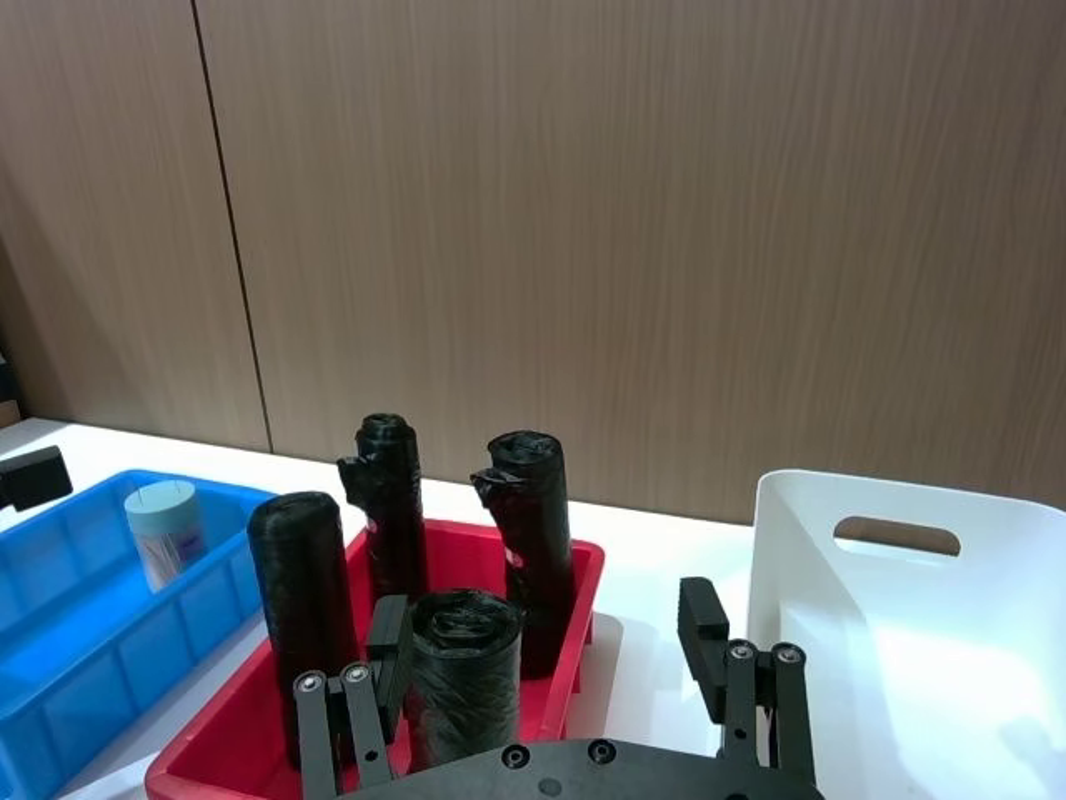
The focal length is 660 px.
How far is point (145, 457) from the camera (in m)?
0.76
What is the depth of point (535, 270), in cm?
58.7
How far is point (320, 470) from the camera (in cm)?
72.3
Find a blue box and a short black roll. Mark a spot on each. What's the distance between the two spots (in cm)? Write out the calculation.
Blue box: at (94, 645), depth ≈ 36.8 cm
Short black roll: at (293, 532), depth ≈ 31.2 cm
Offset in the image plane ≈ 15.4 cm
Depth offset = 36.8 − 31.2 = 5.6 cm
Straight-line distance = √(offset in the image plane² + depth offset²) = √(15.4² + 5.6²) = 16.4 cm
